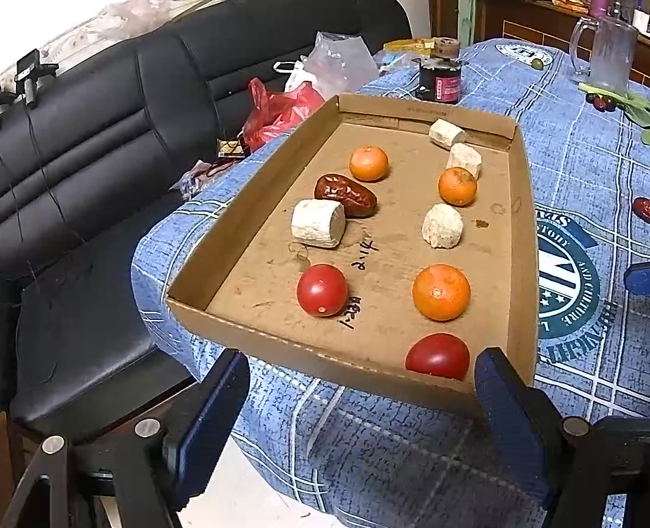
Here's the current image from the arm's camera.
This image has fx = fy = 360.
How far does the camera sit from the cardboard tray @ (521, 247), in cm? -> 22.7
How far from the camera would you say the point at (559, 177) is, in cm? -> 30.6
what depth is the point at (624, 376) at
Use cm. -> 16.5
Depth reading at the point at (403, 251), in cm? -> 25.0
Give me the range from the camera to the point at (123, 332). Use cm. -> 70.4
